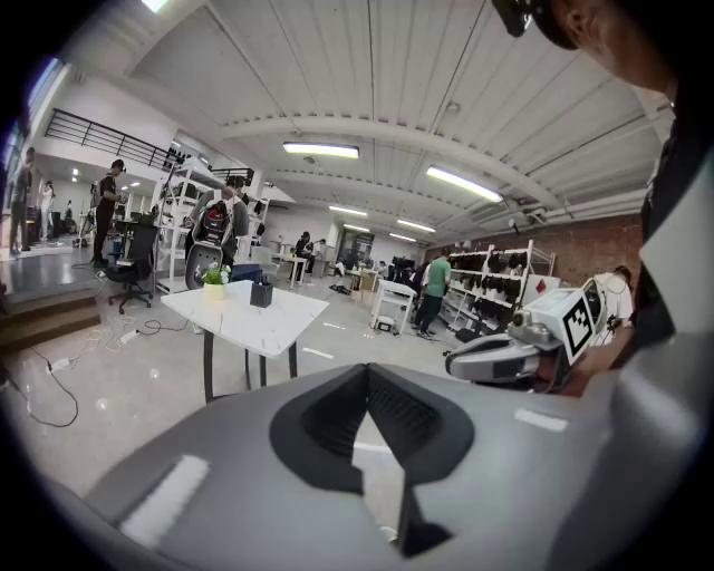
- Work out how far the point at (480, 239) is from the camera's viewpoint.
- 151 in.
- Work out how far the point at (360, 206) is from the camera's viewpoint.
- 199 in.
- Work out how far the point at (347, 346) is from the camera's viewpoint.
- 81 in.
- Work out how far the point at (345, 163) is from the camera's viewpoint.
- 115 in.
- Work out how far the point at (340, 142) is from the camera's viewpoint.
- 88 in.
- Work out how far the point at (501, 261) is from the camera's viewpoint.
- 95 in.
